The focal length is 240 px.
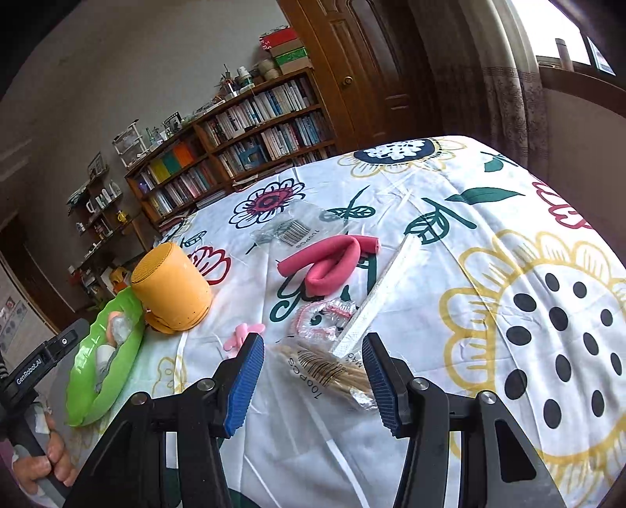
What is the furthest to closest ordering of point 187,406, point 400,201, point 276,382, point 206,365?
point 400,201, point 206,365, point 276,382, point 187,406

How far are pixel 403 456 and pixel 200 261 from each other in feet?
1.147

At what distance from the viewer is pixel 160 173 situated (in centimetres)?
149.4

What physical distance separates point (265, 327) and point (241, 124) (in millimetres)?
1570

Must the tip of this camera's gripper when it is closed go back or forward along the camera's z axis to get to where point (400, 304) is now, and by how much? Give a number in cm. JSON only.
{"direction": "forward", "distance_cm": 4.6}

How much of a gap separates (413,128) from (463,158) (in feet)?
4.832

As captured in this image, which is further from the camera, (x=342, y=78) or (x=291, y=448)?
(x=342, y=78)

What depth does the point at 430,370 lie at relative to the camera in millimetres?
132

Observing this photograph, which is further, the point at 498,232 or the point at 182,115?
the point at 182,115

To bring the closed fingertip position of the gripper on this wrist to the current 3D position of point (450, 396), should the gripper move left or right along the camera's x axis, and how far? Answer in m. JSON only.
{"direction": "right", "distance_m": 0.049}

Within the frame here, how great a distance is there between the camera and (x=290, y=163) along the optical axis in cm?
148.6

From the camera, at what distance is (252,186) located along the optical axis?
498mm

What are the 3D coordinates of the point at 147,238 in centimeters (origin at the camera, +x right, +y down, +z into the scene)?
(-143.8, -31.6, 169.1)

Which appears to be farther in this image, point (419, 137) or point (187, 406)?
point (419, 137)

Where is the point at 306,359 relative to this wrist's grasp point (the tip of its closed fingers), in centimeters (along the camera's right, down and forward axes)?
(-0.7, 1.8, 2.0)

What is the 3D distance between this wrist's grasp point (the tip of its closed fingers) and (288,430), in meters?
0.068

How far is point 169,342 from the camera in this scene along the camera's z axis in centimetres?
23.3

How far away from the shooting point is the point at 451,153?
1.073 feet

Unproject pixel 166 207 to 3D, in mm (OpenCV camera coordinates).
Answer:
(-1231, -565, 1671)

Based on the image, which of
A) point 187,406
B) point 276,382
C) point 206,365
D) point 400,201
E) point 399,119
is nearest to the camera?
point 187,406

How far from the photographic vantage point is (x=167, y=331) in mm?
232

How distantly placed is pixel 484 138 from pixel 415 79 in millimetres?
678

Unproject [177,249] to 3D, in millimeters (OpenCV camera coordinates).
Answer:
(-140, -26, 216)

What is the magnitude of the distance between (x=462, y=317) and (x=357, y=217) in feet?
0.556

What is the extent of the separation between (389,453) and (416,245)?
172 millimetres

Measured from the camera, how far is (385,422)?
0.244 feet

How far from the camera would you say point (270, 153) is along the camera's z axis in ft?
4.671
